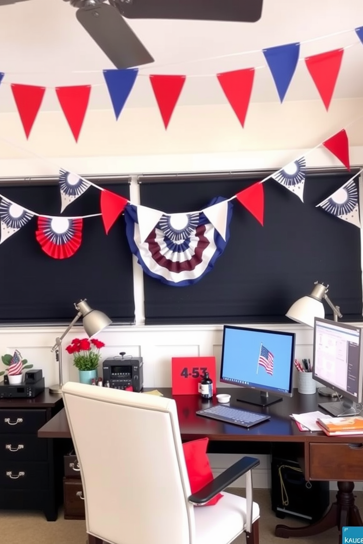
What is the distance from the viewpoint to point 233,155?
2998 millimetres

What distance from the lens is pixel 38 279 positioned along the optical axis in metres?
3.14

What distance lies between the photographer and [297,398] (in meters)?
2.64

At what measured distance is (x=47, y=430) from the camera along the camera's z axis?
2213 mm

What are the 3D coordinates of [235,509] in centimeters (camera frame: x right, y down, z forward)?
(21, 92, 191)

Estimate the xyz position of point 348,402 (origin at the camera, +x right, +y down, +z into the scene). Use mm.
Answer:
(820, 642, 2410)

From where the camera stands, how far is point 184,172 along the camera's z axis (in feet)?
9.94

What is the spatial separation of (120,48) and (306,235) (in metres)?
1.64

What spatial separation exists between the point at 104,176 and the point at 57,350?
1117mm

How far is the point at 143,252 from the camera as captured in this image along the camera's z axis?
3.01m

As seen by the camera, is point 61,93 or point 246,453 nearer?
point 61,93

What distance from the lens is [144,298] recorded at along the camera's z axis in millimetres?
3102

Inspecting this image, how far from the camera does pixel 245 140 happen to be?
3043mm

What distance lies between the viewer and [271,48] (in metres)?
2.11

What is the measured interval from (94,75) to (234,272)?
1.39m

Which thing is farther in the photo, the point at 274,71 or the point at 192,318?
the point at 192,318

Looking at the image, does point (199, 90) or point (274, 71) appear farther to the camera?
point (199, 90)

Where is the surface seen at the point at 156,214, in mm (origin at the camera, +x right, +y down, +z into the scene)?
(-153, -346, 2945)

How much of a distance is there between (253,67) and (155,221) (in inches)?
39.8

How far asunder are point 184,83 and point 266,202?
85cm

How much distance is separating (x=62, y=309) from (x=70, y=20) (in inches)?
67.7
